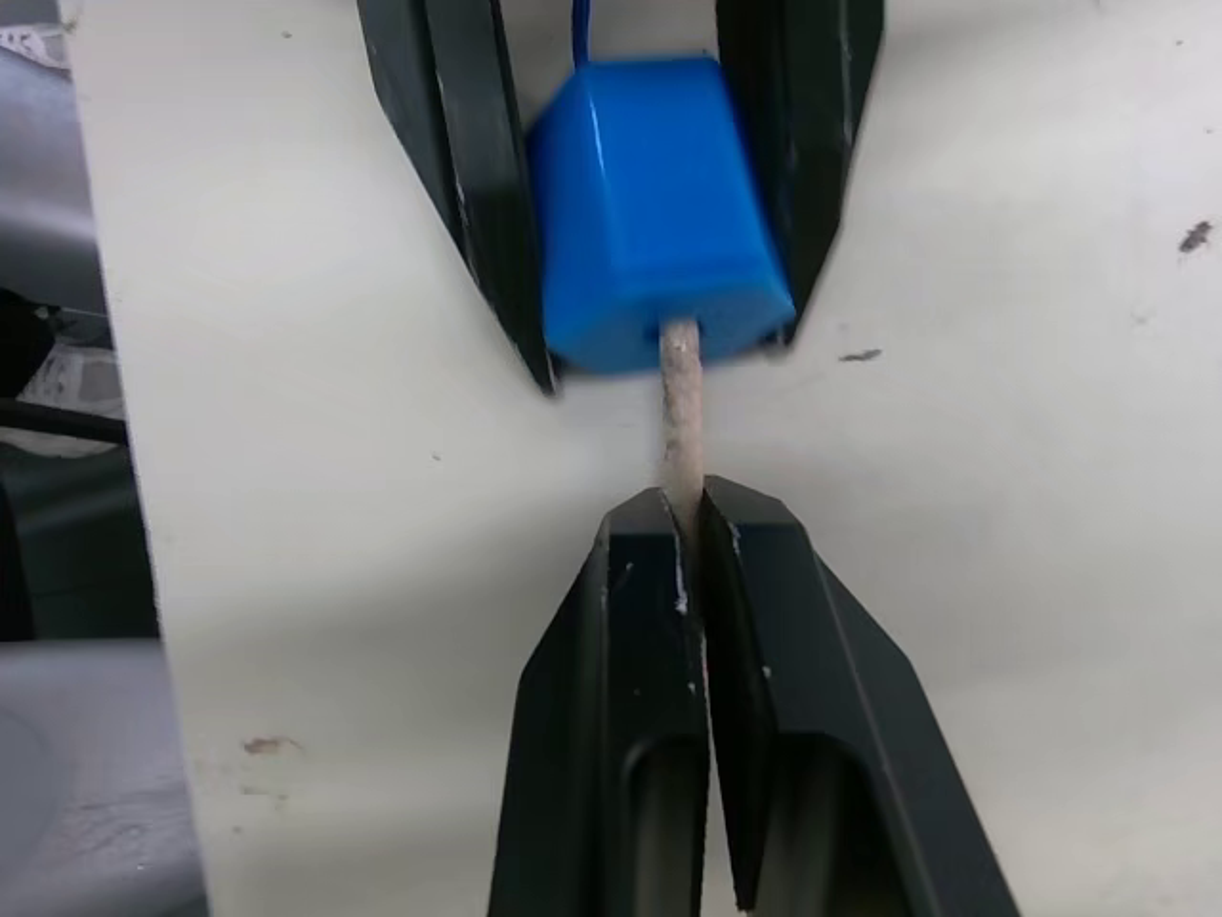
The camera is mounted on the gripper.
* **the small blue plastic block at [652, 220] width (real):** 2.7 centimeters
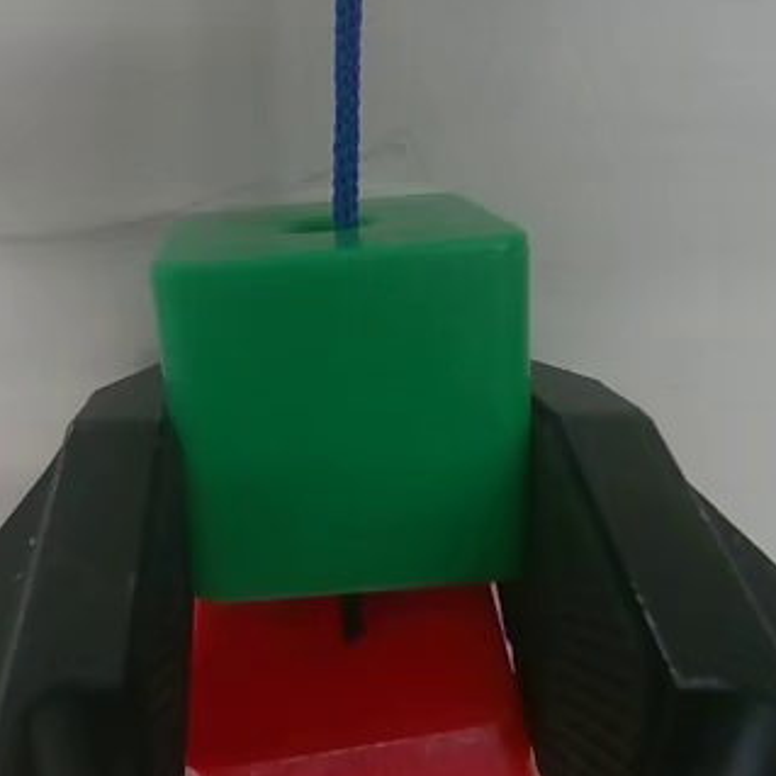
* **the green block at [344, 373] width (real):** 2.8 centimeters
